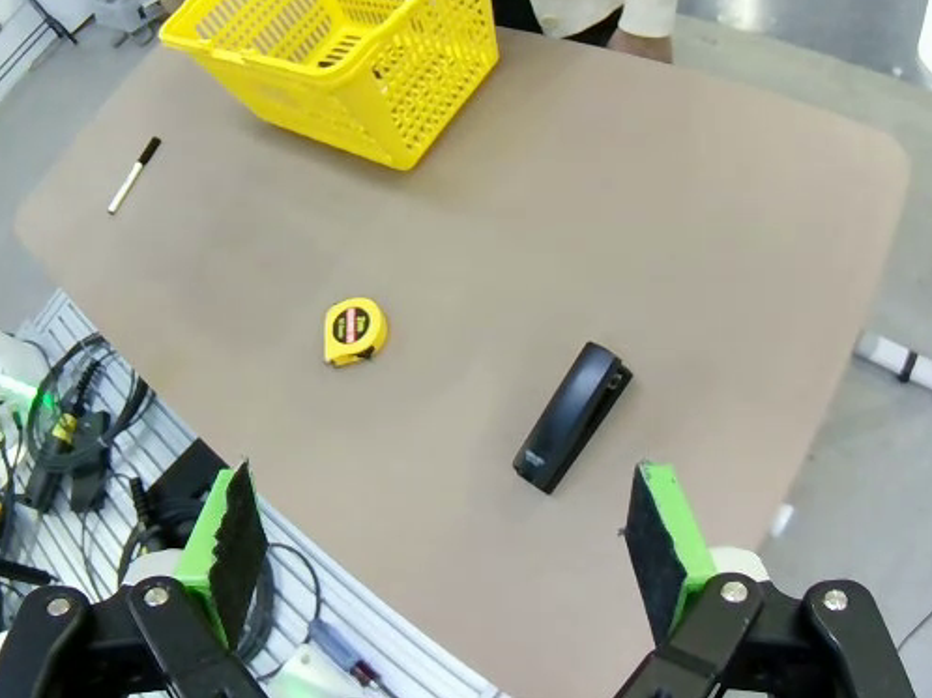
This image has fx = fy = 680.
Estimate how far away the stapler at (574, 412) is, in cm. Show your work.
Physical size ~ 11.4 cm
Edges: (528, 482), (613, 355)
Size in the image = sqrt((613 - 528)**2 + (482 - 355)**2) = 153 px
Depth = focal length * physical size / size in the image = 680 * 11.4 / 153 = 50.7 cm
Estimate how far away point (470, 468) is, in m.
0.54
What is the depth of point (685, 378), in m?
0.51
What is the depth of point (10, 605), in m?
0.78
